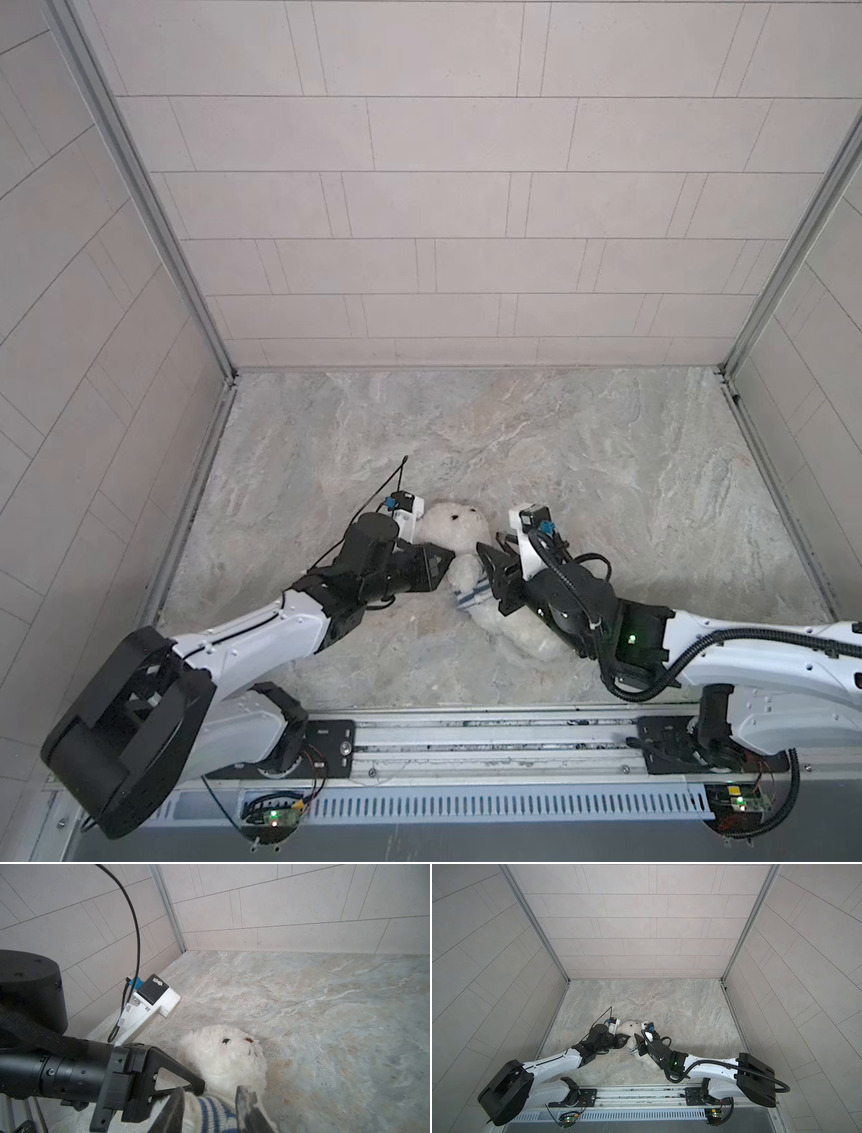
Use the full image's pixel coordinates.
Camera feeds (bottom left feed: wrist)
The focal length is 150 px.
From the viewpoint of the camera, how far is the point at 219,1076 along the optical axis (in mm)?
194

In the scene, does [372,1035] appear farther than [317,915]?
No

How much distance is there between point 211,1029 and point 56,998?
18.1 centimetres

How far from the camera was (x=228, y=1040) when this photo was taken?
21.8 cm

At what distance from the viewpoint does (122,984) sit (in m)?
0.62

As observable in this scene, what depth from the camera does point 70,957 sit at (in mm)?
484

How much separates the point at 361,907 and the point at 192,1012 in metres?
0.51

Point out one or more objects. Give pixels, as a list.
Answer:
- black cable [137, 933]

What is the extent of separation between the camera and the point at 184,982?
55.8cm

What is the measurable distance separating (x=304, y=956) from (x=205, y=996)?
33.3cm

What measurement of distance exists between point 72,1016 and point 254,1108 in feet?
2.15

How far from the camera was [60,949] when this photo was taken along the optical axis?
46.2cm

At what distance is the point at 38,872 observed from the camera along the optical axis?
1.333 feet

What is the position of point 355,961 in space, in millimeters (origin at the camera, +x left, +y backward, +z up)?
(-395, -405, 119)

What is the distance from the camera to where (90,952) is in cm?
52.1

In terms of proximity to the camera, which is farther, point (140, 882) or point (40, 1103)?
point (140, 882)

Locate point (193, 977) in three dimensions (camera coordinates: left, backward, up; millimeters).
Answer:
(52, -565, 108)

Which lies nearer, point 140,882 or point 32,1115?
point 32,1115
